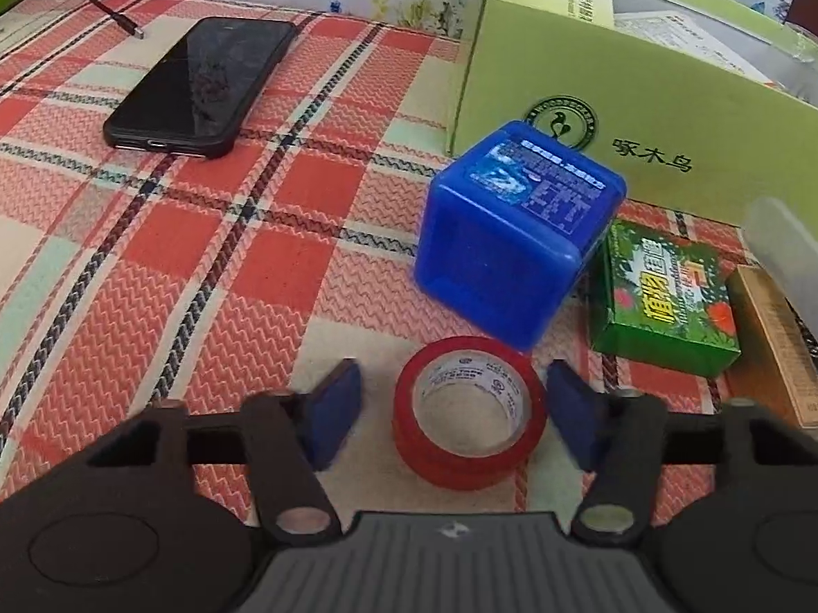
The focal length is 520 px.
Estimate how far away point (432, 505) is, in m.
0.140
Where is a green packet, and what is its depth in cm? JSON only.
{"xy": [665, 309], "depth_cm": 18.6}
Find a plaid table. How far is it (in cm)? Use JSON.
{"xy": [115, 261], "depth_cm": 17.0}
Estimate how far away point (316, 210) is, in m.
0.209
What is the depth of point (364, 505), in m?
0.135
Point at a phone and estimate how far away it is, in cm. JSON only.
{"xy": [201, 84], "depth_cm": 24.3}
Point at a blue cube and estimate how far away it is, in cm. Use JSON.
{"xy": [517, 233], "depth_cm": 15.2}
